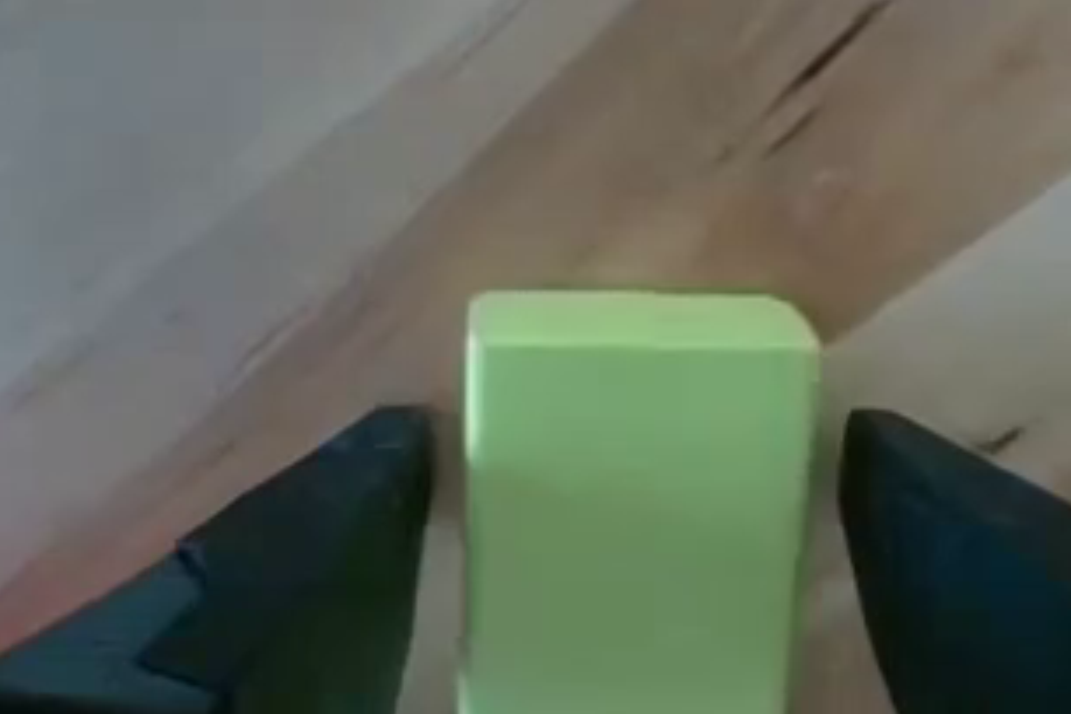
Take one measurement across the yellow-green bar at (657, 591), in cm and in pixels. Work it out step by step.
Actual span ≈ 2.7 cm
Edge pixels: (465, 587), (794, 594)
Span in the image = √((794 - 465)² + (594 - 587)²) = 329 px
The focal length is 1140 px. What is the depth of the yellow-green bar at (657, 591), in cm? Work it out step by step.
Depth = focal length · actual span / span in the image = 1140 · 2.7 / 329 = 9.4 cm
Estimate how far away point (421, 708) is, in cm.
10.8
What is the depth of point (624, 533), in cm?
9.2
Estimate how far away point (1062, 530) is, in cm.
7.9
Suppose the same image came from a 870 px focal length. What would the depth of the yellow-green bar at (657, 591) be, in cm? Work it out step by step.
Depth = focal length · actual span / span in the image = 870 · 2.7 / 329 = 7.1 cm
